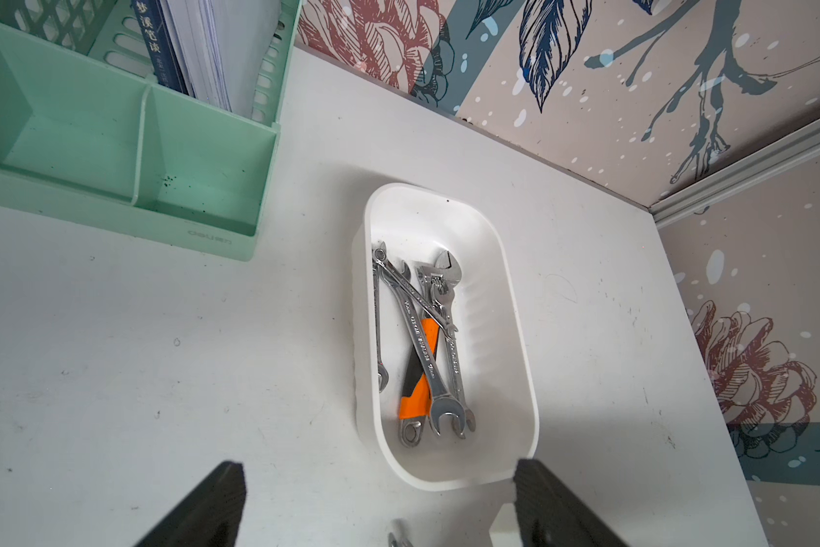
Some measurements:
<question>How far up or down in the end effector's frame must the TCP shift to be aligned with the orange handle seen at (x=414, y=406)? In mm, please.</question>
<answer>down by 145 mm</answer>
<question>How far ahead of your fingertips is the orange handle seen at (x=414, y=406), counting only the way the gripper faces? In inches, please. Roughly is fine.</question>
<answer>7 in</answer>
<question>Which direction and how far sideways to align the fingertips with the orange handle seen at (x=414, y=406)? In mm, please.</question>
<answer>right by 31 mm</answer>
